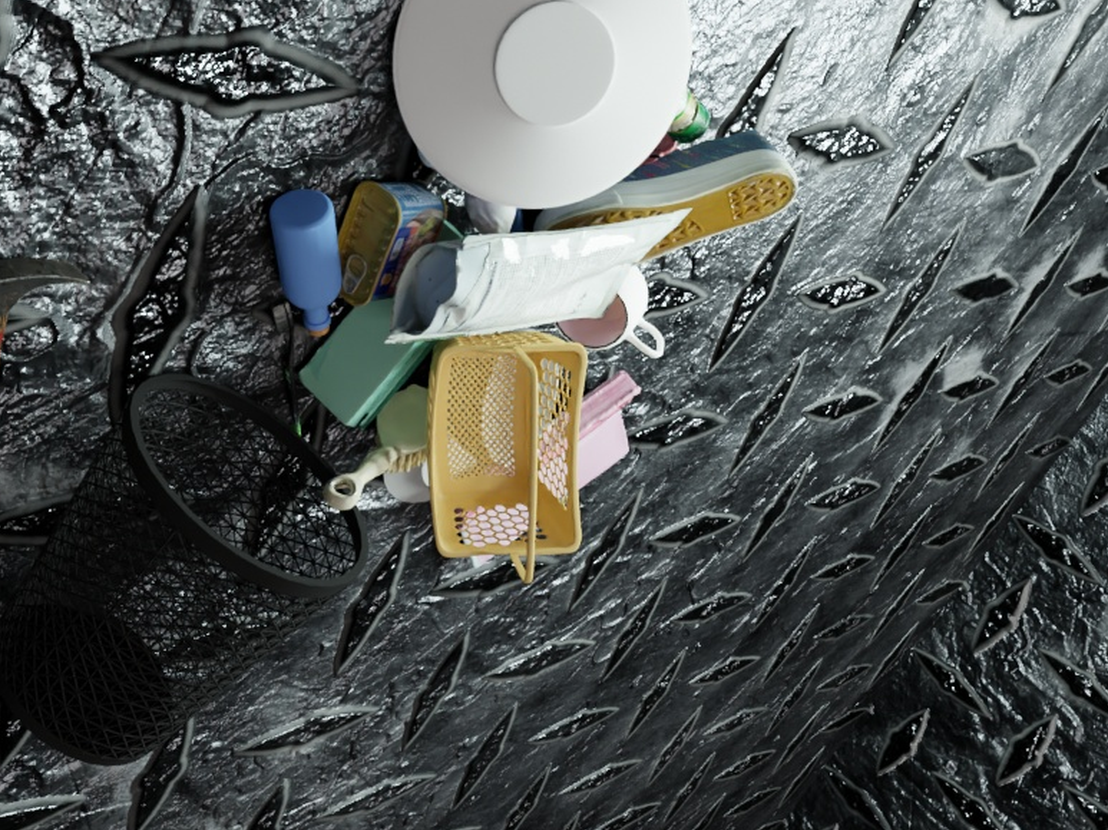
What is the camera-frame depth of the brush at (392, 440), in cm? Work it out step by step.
Edges: (425, 388), (336, 510)
Physical size parallel to the image plane ≈ 12.9 cm
Size in the image = √((425 − 336)² + (510 − 388)²) = 151 px
Focal length ≈ 1320 px
Depth = focal length × physical size ÷ size in the image = 1320 × 12.9 ÷ 151 = 112.8 cm
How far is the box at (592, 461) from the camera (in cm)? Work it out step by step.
Edges: (620, 370), (483, 566)
Physical size parallel to the image plane ≈ 25.7 cm
Size in the image = √((620 − 483)² + (566 − 370)²) = 239 px
Depth = focal length × physical size ÷ size in the image = 1320 × 25.7 ÷ 239 = 141.9 cm
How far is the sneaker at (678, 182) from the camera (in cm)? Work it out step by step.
Edges: (534, 230), (773, 145)
Physical size parallel to the image plane ≈ 23.0 cm
Size in the image = √((773 − 534)² + (230 − 145)²) = 254 px
Depth = focal length × physical size ÷ size in the image = 1320 × 23.0 ÷ 254 = 119.5 cm
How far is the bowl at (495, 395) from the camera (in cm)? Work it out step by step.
Edges: (497, 334), (497, 473)
Physical size parallel to the image plane ≈ 13.1 cm
Size in the image = 473 − 334 = 139 px
Depth = focal length × physical size ÷ size in the image = 1320 × 13.1 ÷ 139 = 124.4 cm
